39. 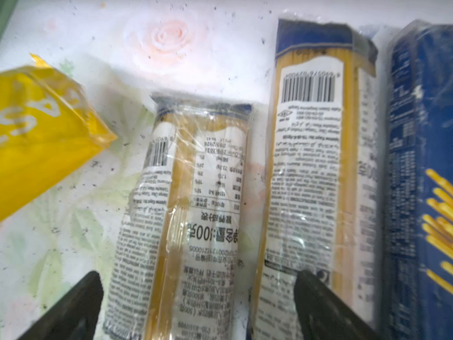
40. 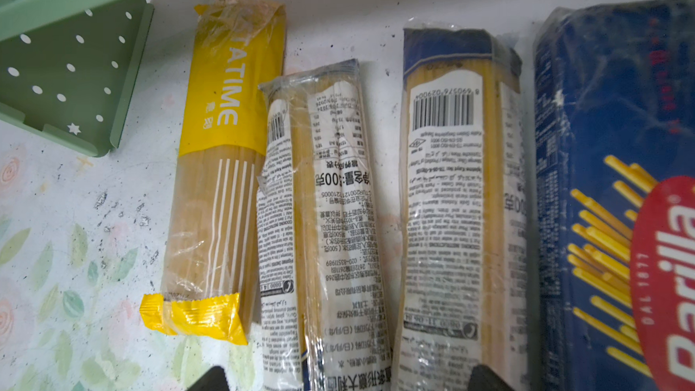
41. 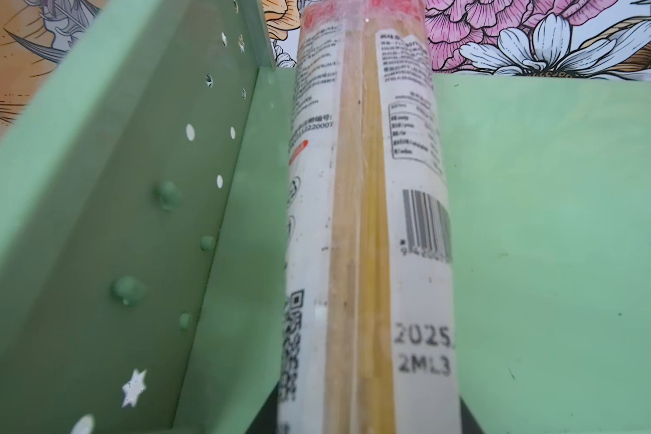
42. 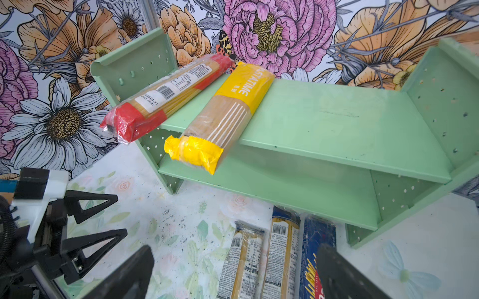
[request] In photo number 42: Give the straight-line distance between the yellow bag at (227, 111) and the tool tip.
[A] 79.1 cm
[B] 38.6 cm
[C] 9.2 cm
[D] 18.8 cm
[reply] D
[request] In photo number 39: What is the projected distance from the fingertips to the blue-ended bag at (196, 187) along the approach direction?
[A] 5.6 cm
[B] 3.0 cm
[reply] A
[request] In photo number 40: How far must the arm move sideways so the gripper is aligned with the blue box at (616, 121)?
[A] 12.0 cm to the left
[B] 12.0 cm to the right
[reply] B
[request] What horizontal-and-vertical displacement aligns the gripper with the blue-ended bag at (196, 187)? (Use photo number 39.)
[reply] 0.1 cm to the right; 0.7 cm up.
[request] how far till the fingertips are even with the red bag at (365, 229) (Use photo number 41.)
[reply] 0.6 cm.
